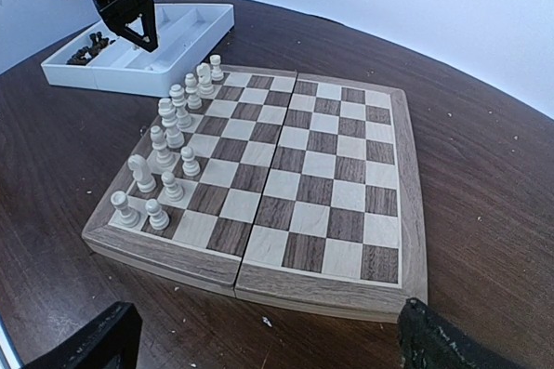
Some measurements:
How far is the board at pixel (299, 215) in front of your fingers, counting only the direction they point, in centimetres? 14.9 centimetres
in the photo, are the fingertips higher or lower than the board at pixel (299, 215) Lower
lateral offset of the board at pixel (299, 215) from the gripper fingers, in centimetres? Right: 2.8 centimetres
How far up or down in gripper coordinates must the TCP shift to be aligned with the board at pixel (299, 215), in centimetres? Down: 5.9 centimetres
